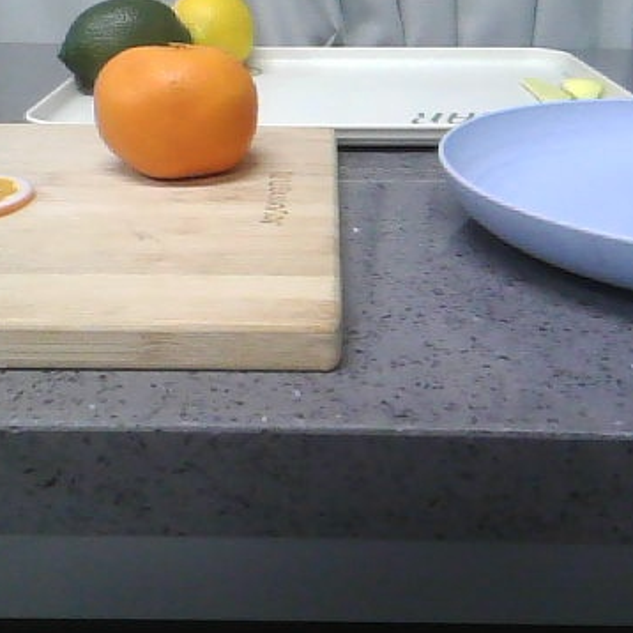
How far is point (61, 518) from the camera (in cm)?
25.9
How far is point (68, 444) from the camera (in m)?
0.248
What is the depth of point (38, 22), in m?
0.839
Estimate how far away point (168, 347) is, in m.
0.267
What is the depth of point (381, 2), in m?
0.810
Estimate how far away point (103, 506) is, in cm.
25.6
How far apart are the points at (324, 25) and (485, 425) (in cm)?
65.5
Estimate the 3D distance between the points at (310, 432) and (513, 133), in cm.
26.0
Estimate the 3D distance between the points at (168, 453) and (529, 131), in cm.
29.0
